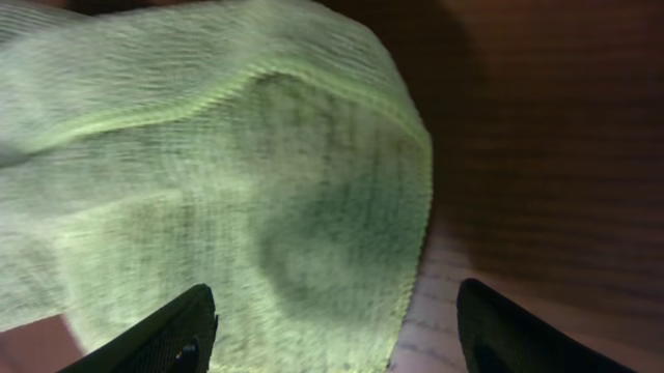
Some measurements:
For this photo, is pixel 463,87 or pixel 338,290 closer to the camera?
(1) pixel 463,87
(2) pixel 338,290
(1)
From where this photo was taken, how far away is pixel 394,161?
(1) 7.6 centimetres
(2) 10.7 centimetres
(2)
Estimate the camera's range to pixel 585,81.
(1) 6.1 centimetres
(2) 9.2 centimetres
(2)
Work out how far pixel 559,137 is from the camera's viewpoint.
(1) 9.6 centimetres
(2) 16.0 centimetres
(1)
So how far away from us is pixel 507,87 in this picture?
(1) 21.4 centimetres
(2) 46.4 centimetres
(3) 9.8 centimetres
(3)
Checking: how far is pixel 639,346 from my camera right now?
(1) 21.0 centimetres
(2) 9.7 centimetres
(2)
